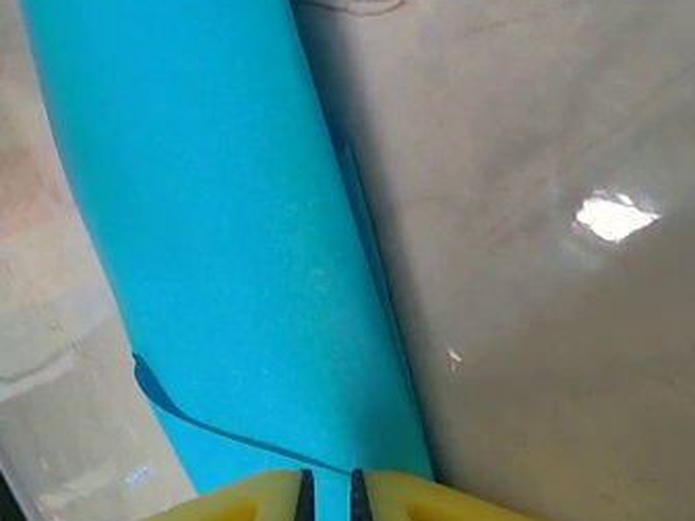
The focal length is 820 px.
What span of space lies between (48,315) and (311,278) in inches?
6.18

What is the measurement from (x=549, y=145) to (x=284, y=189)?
0.111 feet

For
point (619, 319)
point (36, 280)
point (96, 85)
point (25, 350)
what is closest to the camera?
point (619, 319)

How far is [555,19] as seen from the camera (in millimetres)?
58

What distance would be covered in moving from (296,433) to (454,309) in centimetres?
3.9

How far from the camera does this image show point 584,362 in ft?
0.22

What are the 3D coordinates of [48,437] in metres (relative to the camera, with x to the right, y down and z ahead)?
(-0.105, 0.062, 0.287)

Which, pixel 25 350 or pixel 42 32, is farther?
pixel 25 350

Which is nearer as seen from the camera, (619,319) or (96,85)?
(619,319)

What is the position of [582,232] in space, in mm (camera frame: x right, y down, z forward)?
(18, -2, 63)

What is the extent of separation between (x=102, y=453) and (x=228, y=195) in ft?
0.49

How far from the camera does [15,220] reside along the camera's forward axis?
0.22m

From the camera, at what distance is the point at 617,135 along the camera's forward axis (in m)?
0.06

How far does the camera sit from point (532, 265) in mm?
69

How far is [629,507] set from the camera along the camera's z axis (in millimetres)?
70

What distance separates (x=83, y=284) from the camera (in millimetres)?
188

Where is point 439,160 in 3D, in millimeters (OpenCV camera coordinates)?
(8, -9, 73)

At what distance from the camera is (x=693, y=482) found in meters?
0.06

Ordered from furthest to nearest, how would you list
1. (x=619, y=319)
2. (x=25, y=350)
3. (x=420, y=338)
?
1. (x=25, y=350)
2. (x=420, y=338)
3. (x=619, y=319)

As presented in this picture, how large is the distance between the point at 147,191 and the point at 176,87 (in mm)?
24

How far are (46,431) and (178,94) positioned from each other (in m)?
0.22

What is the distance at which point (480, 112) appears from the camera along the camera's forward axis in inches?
2.64

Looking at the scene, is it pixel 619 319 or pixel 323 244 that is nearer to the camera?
pixel 619 319
